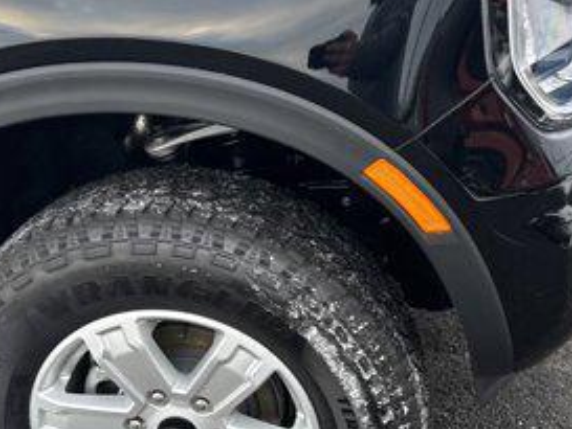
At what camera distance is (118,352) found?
1943 mm

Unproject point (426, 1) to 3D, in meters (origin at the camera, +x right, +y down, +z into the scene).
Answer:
(0.23, -0.35, 1.75)

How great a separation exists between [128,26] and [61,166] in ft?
1.85

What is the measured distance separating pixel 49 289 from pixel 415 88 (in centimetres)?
73

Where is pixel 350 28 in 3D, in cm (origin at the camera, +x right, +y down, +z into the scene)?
(11, -31, 176)

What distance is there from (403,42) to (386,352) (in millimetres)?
552

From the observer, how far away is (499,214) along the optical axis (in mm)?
1836

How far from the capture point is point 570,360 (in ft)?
9.48

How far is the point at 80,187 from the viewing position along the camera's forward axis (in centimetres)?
211

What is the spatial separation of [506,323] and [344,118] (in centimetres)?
49

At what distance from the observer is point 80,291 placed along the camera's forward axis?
1.88 metres

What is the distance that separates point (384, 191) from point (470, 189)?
15 cm

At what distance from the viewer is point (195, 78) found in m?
1.80

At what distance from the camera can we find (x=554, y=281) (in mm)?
1895

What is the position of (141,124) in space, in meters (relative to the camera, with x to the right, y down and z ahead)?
(-0.28, -0.18, 2.10)

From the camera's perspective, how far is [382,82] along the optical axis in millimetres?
1772

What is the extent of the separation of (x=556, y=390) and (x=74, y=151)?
1.40 meters

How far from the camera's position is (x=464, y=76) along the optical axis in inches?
69.4
